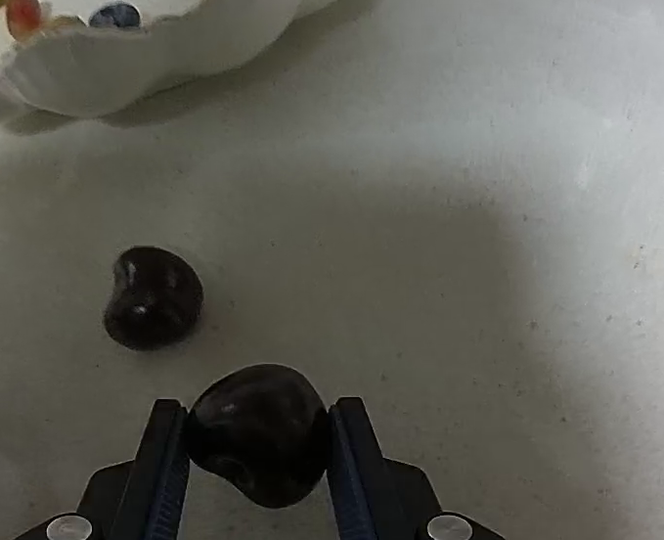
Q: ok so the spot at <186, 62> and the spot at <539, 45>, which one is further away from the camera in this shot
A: The spot at <539, 45>
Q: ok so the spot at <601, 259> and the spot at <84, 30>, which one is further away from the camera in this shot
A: The spot at <601, 259>
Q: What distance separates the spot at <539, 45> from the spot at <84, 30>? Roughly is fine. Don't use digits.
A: Nineteen centimetres
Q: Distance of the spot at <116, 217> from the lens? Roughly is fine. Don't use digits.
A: Nineteen centimetres
